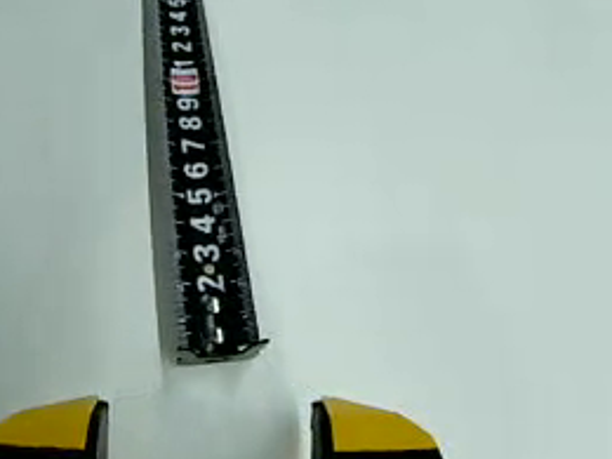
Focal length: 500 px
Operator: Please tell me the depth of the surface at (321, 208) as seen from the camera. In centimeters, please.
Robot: Approximately 17.8 cm.
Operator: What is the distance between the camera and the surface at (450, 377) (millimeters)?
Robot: Approximately 164 mm.
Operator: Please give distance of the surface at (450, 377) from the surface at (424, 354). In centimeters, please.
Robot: Approximately 1.3 cm.
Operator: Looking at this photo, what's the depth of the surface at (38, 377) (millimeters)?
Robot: Approximately 129 mm.
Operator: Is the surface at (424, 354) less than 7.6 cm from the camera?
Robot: Nope.
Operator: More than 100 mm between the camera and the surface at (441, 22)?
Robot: Yep.
